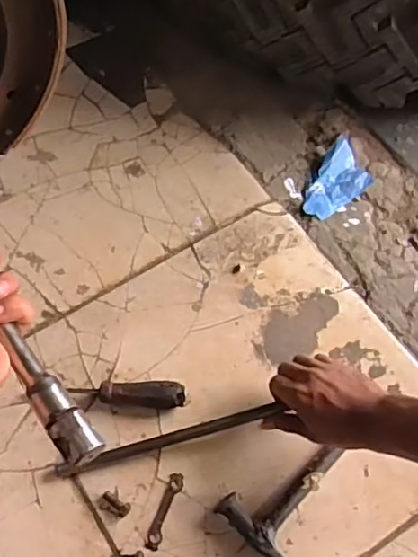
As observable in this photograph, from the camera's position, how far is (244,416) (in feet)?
2.152

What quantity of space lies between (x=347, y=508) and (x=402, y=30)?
555 mm

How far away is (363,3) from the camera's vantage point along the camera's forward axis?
0.731 m

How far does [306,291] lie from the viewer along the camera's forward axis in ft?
2.441

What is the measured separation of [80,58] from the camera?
0.911 meters

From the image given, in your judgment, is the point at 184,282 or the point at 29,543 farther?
the point at 184,282

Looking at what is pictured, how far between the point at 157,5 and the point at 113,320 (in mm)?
517

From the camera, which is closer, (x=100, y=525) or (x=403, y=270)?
(x=100, y=525)

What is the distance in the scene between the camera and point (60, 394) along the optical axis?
340 mm

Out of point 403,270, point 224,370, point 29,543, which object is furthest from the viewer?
point 403,270

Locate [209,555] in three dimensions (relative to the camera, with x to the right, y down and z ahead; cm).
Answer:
(0.0, 27.9, 59.7)

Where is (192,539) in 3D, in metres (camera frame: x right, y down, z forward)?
(-0.017, 0.265, 0.603)

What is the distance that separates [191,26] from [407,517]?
699 millimetres

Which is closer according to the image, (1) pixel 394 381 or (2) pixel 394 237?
(1) pixel 394 381

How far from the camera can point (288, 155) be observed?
0.842m

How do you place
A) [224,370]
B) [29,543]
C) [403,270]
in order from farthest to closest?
[403,270] > [224,370] > [29,543]

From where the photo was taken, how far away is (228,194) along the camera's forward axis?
0.805 m

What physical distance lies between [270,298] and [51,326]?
264 mm

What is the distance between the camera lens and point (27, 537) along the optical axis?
0.597 metres

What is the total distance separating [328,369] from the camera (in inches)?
23.90

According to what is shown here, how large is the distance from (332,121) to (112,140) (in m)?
0.310

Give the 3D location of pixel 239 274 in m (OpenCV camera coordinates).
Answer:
(0.036, -0.004, 0.749)

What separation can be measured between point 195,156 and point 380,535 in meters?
0.519
